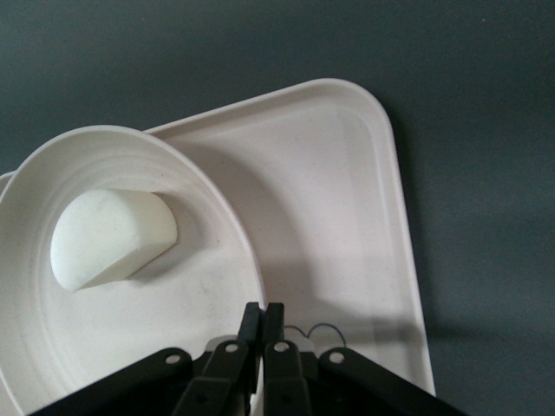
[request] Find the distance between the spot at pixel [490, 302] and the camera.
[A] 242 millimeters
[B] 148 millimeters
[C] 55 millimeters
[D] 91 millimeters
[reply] B
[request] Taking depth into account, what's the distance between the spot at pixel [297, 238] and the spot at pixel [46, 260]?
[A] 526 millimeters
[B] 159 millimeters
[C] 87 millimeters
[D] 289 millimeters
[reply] B
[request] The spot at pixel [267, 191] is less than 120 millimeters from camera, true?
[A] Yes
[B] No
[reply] B
